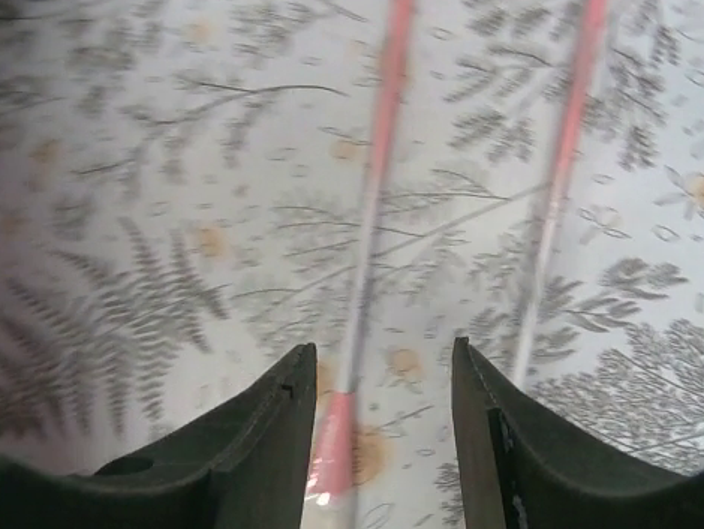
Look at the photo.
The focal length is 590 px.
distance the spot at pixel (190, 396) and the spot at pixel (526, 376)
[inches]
Roughly 6.2 in.

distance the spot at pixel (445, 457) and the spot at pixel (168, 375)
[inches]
Roughly 5.4 in.

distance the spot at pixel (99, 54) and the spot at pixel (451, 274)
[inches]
Roughly 7.8 in.

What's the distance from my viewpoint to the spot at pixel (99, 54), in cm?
Roughly 29.0 cm.

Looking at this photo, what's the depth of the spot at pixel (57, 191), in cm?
Roughly 29.9 cm.

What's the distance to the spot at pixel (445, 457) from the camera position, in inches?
Roughly 10.2 in.

